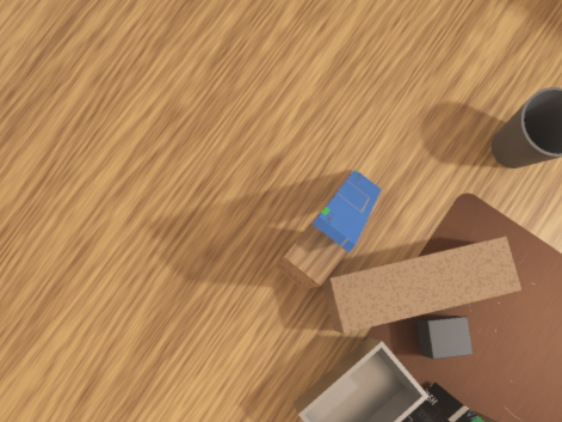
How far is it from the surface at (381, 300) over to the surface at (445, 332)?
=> 8.7 centimetres
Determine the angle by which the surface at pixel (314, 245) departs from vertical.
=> 90°
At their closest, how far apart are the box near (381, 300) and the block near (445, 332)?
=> 1.0 centimetres
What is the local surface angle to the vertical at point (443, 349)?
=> 90°
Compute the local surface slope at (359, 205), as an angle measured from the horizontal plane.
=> 56°
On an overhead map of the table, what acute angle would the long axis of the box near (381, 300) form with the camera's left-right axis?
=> 14°
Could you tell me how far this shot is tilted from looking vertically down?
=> 11°
